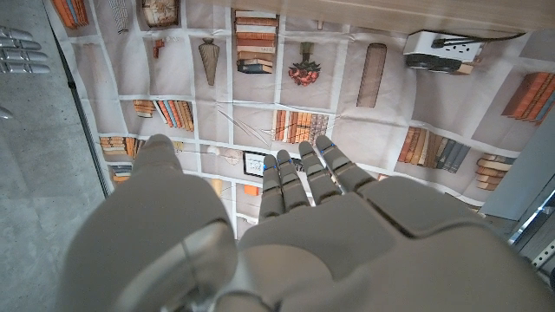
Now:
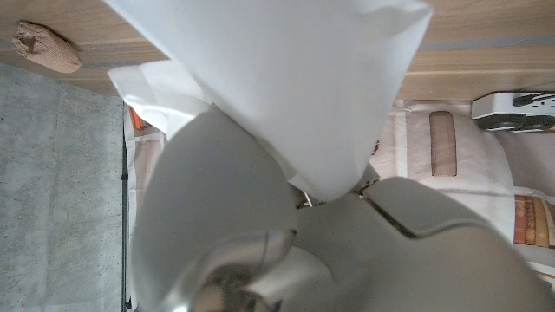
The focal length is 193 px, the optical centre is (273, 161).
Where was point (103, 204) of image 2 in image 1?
[57, 113]
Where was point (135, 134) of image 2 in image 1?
[68, 34]
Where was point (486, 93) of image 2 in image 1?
[418, 29]
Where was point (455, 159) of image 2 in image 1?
[377, 93]
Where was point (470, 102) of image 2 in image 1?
[406, 36]
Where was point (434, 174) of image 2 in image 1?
[357, 105]
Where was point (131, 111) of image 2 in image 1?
[53, 1]
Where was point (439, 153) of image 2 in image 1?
[366, 86]
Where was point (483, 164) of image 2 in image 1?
[396, 99]
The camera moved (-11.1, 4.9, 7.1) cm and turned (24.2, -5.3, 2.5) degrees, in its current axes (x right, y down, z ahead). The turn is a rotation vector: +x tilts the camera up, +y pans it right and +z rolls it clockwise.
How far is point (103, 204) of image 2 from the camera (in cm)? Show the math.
Same point in image 1: (57, 113)
Lens distortion: small
Without the rotation = (57, 113) rotated by (-24.2, 5.3, -2.5) degrees = (94, 205)
Parallax in x = 94 - 103 = -9 px, too small to triangulate
Depth ≈ 84.8 cm
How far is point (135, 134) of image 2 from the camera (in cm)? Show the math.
Same point in image 1: (68, 34)
Lens distortion: small, but non-square pixels can throw off triangulation
Depth ≈ 85.7 cm
